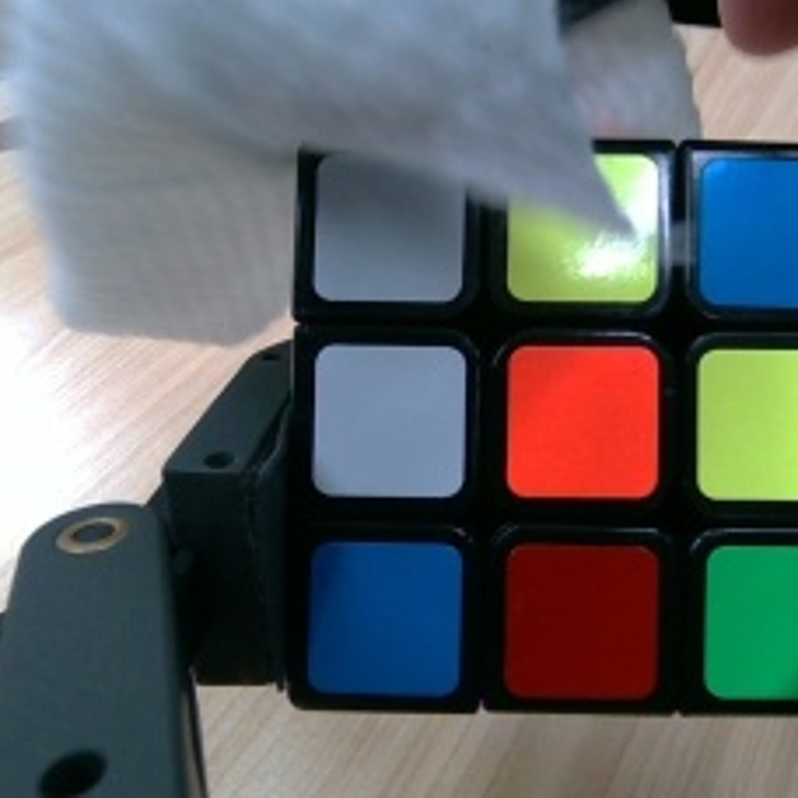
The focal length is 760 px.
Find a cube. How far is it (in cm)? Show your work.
Pixel: (579, 421)
Endpoints: (577, 222), (577, 708)
Span in pixels = 708 − 222 = 486 px
Real span ≈ 5.2 cm
Depth = focal length × real span / span in pixels = 760 × 5.2 / 486 = 8.1 cm
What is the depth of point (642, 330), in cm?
8.2
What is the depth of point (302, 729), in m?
0.153
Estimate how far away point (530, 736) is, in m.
0.148
